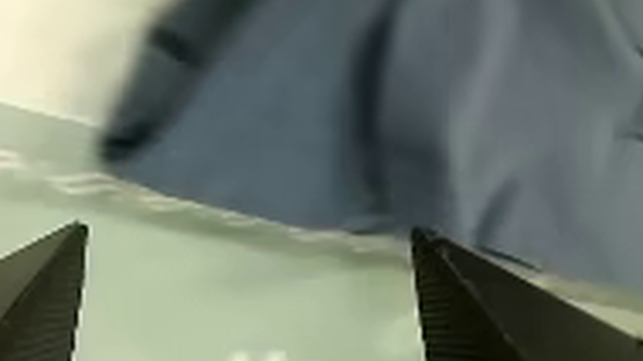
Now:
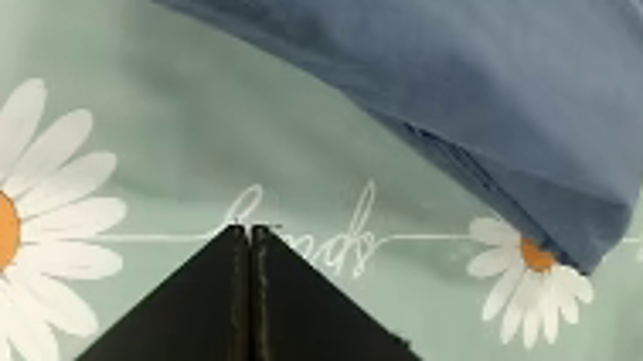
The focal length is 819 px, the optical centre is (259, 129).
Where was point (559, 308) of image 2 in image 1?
out of view
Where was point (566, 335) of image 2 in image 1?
out of view
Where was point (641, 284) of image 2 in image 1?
out of view
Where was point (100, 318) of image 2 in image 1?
out of view
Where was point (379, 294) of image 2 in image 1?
out of view
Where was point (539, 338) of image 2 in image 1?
out of view
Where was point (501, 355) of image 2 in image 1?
out of view
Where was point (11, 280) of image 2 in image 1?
out of view
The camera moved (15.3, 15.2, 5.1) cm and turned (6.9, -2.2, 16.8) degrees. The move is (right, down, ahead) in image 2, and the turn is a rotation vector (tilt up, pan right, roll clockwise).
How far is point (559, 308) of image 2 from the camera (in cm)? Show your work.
Same point in image 1: out of view, so can't triangulate
Depth by eye ≈ 46.9 cm
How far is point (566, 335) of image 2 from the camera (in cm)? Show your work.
Same point in image 1: out of view, so can't triangulate
Depth by eye ≈ 47.4 cm
